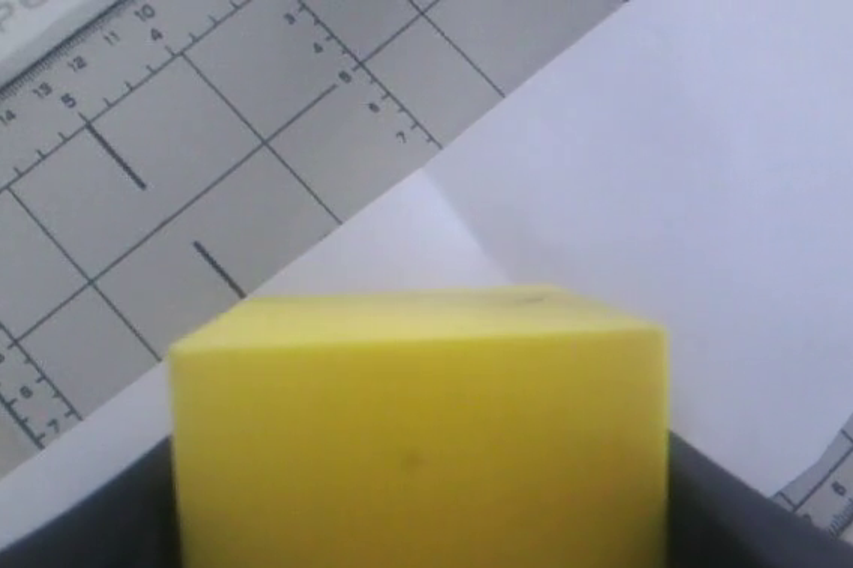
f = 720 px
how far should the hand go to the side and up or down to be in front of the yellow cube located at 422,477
0.2 centimetres to the right, then 1.8 centimetres up
